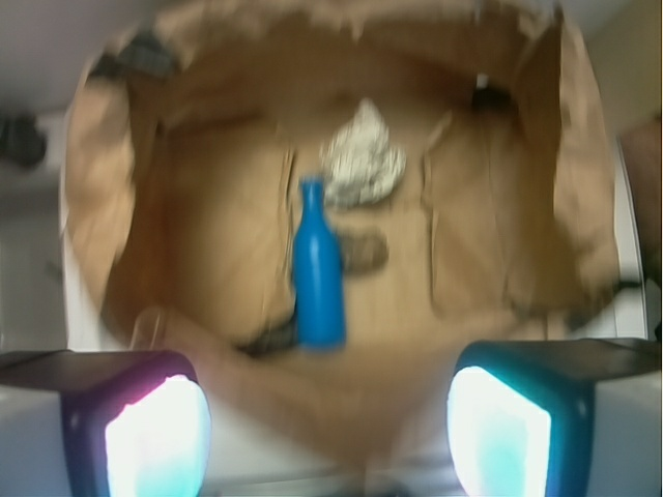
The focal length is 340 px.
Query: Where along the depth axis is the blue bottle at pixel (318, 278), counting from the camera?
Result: 0.218 m
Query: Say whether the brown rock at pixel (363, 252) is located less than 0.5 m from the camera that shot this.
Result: yes
